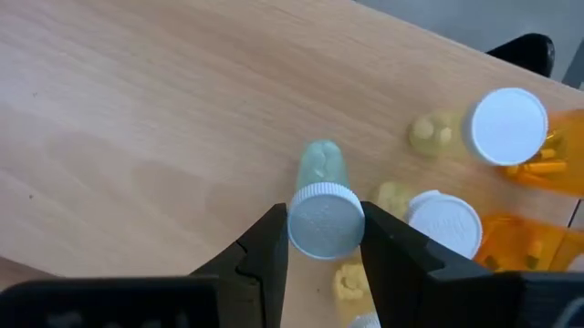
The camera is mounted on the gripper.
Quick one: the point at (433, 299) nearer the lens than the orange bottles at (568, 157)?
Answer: yes
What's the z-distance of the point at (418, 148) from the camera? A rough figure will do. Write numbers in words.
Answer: one hundred fifty-seven millimetres
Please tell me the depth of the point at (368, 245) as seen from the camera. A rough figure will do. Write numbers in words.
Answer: ninety millimetres
